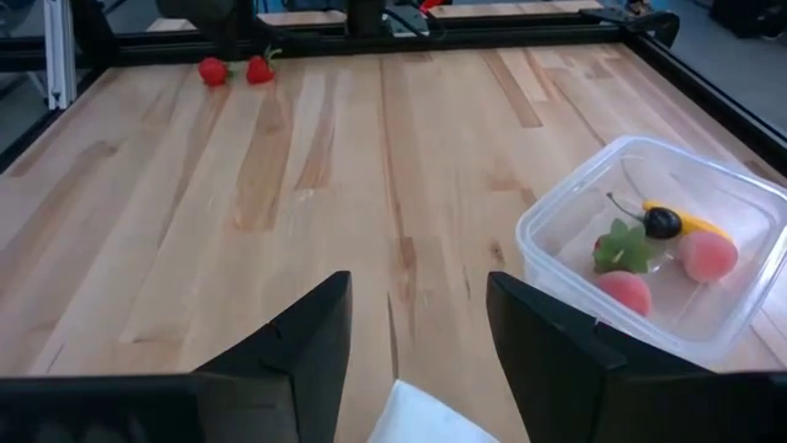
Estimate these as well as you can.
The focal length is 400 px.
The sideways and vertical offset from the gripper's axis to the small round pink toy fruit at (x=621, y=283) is 13 cm to the right and 7 cm down.
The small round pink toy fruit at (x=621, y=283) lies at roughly 25 cm from the camera.
